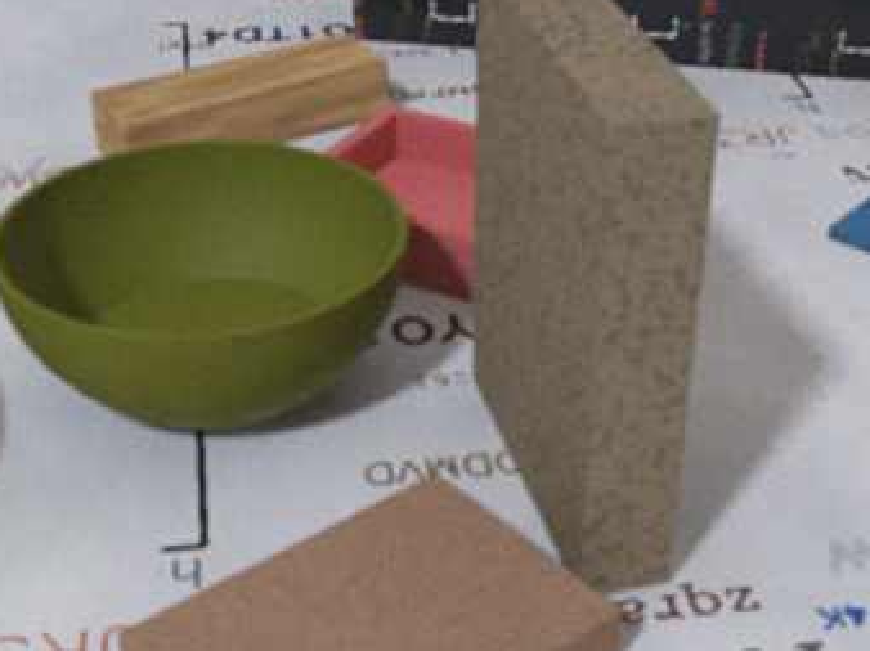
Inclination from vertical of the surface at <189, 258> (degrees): 40
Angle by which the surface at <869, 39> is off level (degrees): 90
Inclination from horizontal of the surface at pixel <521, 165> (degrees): 90
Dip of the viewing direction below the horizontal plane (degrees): 32
